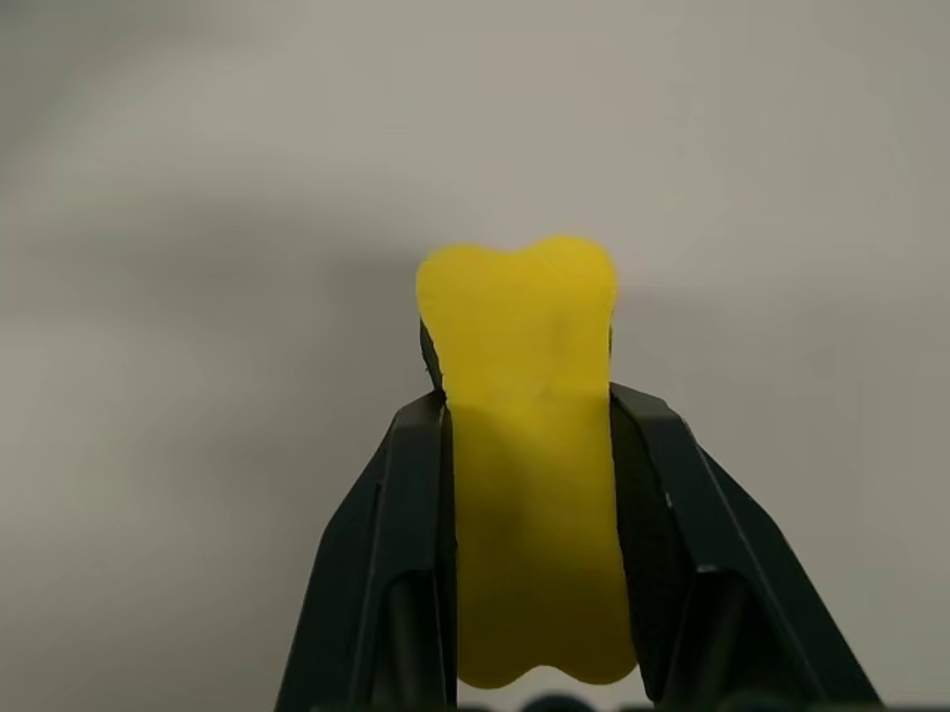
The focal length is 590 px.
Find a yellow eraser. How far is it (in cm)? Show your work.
Pixel: (532, 447)
Endpoints: (515, 251), (536, 665)
Apparent span = sqrt((536 - 515)**2 + (665 - 251)**2) = 415 px
Real span ~ 6.1 cm
Distance from the camera = focal length * real span / apparent span = 590 * 6.1 / 415 = 8.7 cm
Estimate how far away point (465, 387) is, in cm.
8.8
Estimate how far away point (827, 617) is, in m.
0.058
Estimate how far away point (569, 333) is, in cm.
9.2
